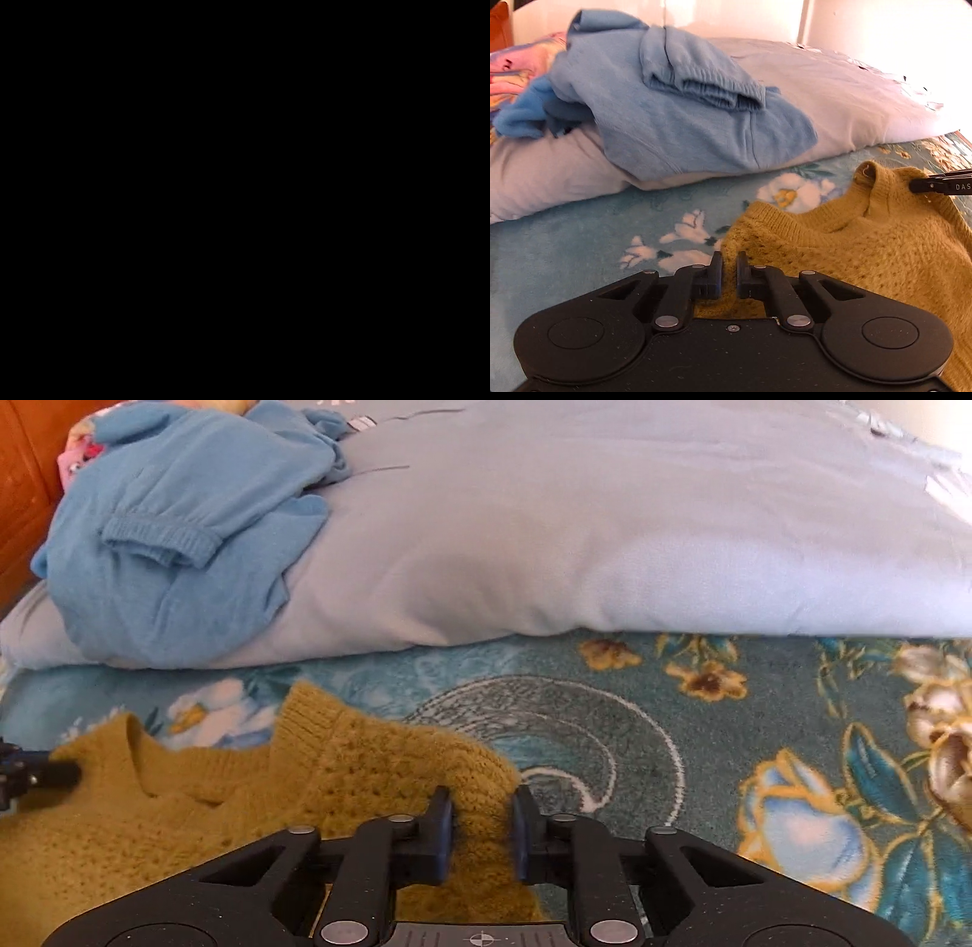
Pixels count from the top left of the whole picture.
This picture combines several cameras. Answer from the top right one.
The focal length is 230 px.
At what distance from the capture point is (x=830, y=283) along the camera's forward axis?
0.278ft

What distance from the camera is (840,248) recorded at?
155 mm

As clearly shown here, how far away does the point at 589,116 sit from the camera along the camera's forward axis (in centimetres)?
17.8

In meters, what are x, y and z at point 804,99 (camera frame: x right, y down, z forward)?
(0.110, -0.162, 0.320)

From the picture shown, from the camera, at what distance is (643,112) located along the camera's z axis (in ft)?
0.576

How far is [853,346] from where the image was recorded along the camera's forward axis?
0.045m

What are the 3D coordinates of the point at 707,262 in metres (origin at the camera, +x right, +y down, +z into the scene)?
(-0.023, 0.051, 0.179)

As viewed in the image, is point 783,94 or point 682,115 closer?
point 682,115

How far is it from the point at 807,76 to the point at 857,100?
0.429 feet

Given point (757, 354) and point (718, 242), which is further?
point (718, 242)

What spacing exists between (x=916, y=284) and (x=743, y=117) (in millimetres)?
236

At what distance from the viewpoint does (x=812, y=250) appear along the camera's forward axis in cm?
15.5

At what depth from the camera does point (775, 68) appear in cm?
45.2

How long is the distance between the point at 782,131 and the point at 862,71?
56.8cm

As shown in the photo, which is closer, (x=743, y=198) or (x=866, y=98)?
(x=743, y=198)

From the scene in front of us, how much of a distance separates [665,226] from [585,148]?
110 mm

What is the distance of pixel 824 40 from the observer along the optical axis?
232.0cm
